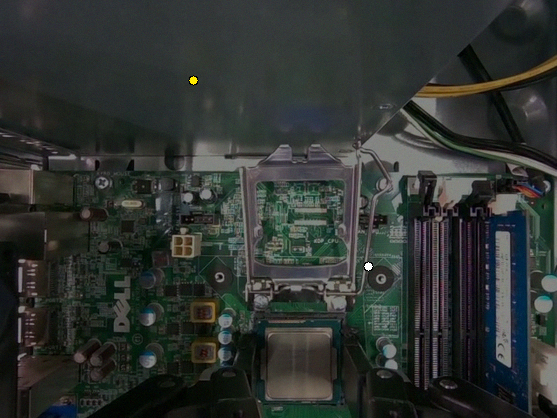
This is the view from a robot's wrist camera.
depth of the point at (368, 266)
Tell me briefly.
About 0.160 metres from the camera.
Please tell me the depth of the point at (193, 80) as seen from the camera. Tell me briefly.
0.077 metres.
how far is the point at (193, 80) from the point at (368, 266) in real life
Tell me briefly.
Straight line: 0.116 metres.
